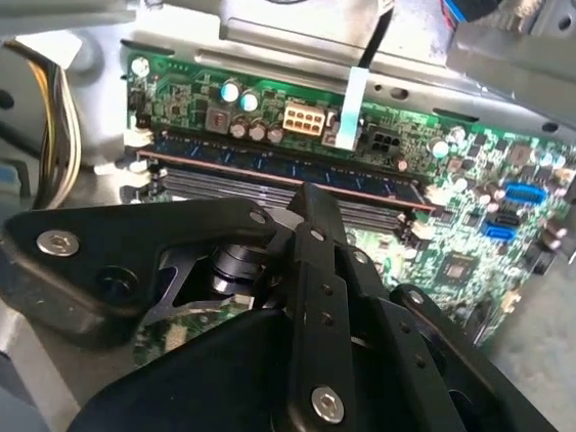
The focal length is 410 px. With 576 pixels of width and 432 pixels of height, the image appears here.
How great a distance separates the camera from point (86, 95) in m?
0.21

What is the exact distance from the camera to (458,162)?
20.9 cm

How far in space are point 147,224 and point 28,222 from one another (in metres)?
0.02

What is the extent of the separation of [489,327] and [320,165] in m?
0.17

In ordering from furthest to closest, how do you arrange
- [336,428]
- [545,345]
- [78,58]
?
[545,345] → [78,58] → [336,428]

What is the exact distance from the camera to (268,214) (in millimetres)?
119

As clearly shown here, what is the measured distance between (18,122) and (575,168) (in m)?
0.30

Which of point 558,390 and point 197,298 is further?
point 558,390

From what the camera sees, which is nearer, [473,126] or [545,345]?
[473,126]

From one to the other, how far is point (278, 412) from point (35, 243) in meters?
0.05

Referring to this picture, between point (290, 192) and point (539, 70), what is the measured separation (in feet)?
0.39

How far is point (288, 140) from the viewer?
201 mm

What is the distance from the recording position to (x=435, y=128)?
0.665ft

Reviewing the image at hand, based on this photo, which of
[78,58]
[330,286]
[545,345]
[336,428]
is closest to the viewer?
[336,428]

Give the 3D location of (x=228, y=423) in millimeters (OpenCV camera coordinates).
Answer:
(-9, 31, 60)

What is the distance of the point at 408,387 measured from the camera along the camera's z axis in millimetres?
71

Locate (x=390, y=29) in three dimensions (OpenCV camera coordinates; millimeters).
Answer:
(50, -91, 195)

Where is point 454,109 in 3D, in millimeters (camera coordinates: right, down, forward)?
(87, -56, 208)

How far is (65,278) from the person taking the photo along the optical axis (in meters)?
0.07

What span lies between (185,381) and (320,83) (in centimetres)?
16.7

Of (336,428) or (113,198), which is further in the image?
(113,198)

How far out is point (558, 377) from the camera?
21.6 centimetres

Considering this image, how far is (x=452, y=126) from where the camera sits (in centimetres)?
20.2
